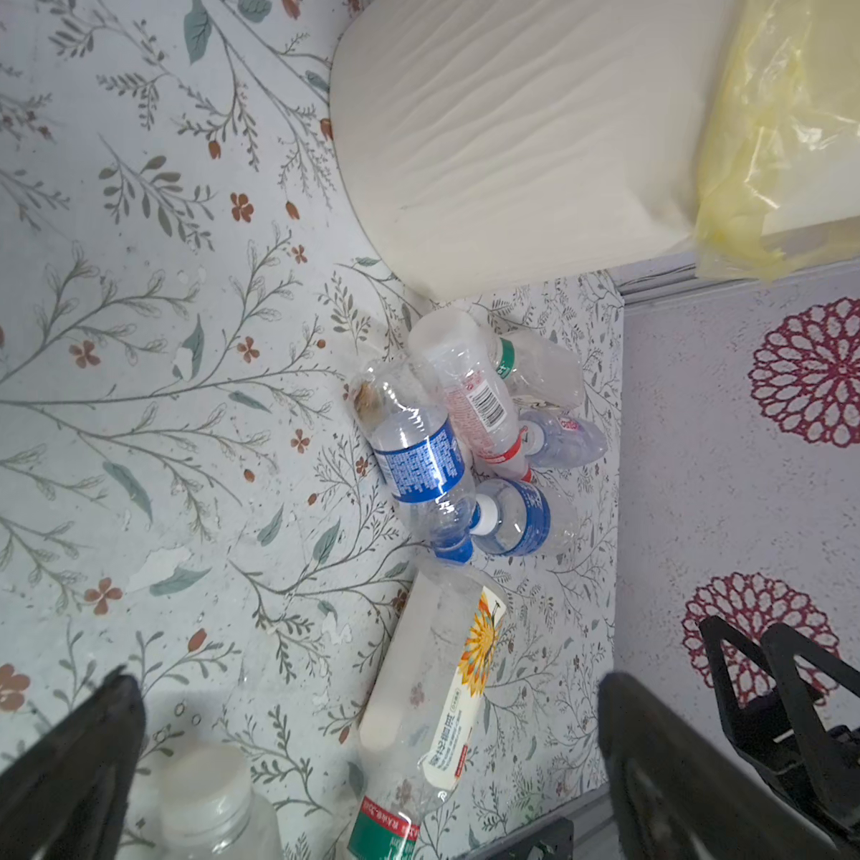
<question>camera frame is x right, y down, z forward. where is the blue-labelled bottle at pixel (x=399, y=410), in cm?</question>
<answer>(1.5, -1.0, 32.3)</answer>
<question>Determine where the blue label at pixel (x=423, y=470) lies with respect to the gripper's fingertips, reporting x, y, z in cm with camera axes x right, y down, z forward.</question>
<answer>(3.2, -2.3, 22.9)</answer>
